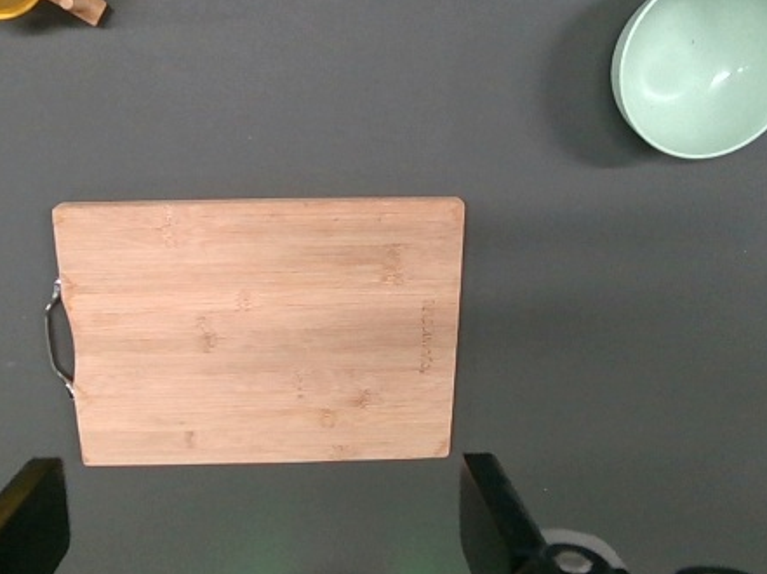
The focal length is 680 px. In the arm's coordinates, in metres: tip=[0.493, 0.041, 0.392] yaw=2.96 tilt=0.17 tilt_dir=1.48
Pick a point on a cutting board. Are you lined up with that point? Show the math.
Cutting board: at (260, 327)
Going straight down, the gripper lands at: (286, 195)
Error right in the image: about -0.025 m
Error up in the image: about -0.111 m
Image right, in the arm's axes = (cos(yaw), sin(yaw)) = (cos(2.96), sin(2.96)) = (-0.984, 0.181)
Image up, in the arm's axes = (-sin(yaw), cos(yaw)) = (-0.181, -0.984)
Move = error right * image right + error up * image up = -0.025 * (-0.984, 0.181) + (-0.111) * (-0.181, -0.984) = (0.045, 0.105) m
Goal = tip + move = (0.493, 0.041) + (0.045, 0.105) = (0.538, 0.146) m
Distance to move = sqrt(0.045^2 + 0.105^2) = 0.114 m
Lined up (within 0.02 m)? 0.114 >= 0.02, so no
